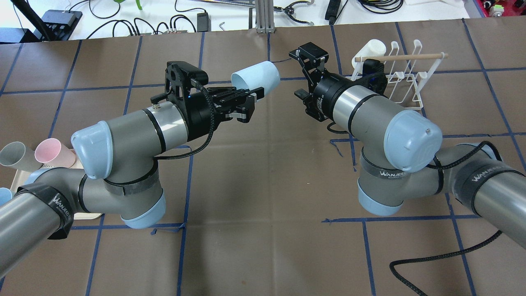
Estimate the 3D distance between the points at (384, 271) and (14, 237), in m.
0.740
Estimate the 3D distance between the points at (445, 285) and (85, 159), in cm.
81.9
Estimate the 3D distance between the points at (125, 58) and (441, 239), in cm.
116.9
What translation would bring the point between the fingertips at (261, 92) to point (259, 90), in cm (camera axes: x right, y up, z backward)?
-0.3, 0.1, 1.4
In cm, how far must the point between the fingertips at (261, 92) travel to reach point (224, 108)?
11.2
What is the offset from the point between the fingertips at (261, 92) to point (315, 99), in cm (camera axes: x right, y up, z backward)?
9.6, -2.6, 7.1
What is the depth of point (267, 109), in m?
0.934
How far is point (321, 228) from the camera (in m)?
0.774
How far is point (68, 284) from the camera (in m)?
0.748
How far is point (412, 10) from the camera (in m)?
1.181
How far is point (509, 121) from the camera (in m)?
0.871
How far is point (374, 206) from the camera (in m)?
0.478
